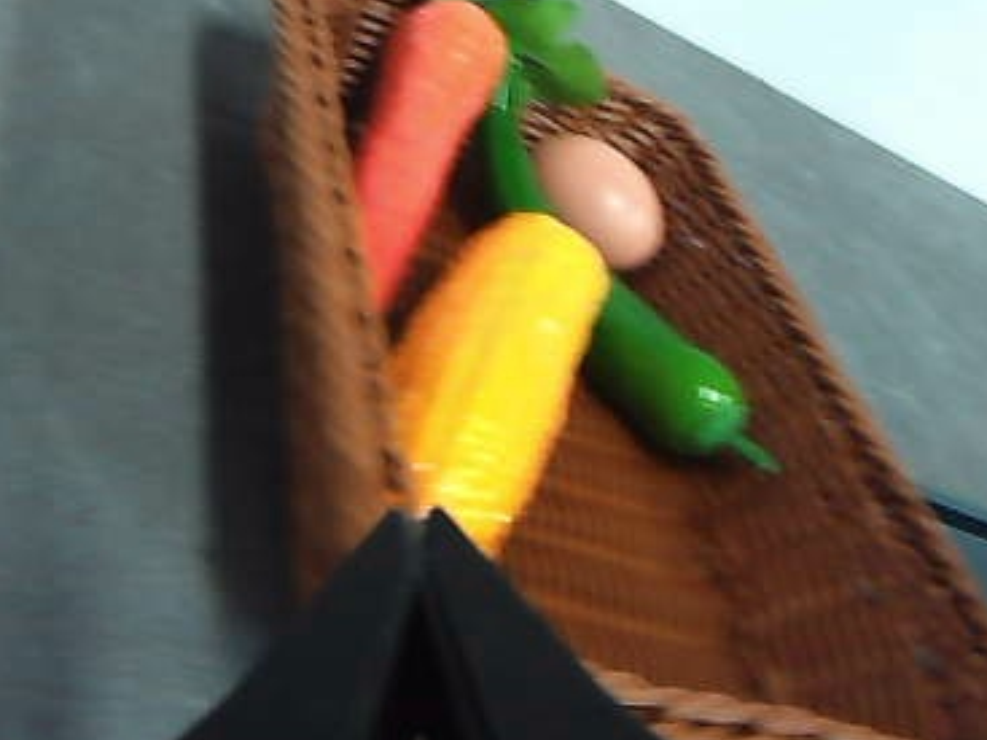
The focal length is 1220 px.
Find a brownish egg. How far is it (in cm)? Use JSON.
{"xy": [601, 197], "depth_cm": 43.3}
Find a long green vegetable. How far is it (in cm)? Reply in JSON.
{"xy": [662, 380], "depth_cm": 37.2}
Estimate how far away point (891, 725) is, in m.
0.307
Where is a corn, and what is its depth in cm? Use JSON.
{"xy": [496, 370], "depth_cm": 29.1}
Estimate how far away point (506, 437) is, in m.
0.280
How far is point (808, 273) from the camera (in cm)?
63.2
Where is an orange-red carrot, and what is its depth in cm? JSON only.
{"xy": [428, 130], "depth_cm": 37.0}
